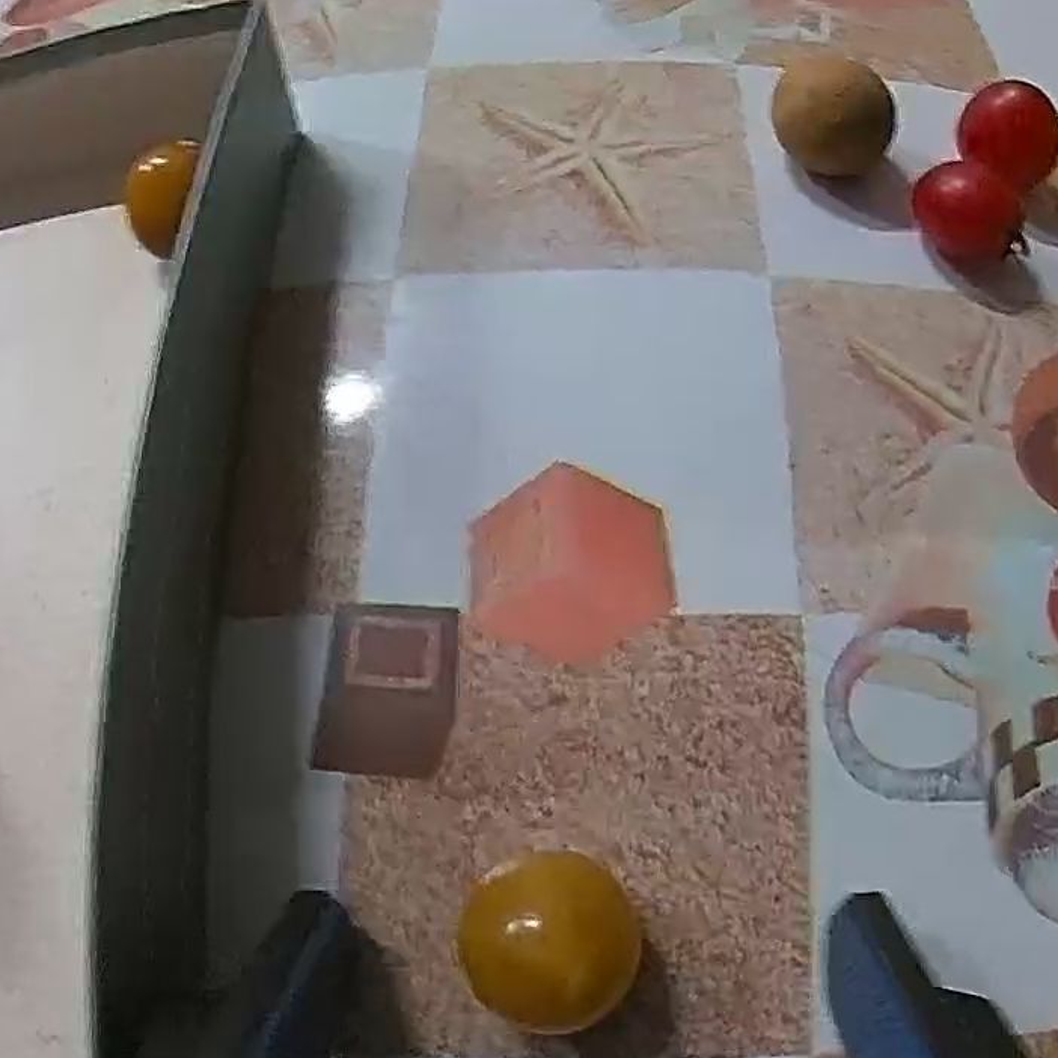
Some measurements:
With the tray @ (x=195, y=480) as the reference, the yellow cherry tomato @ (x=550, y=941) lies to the right in the picture.
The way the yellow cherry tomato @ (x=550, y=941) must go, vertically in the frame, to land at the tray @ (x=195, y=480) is up.
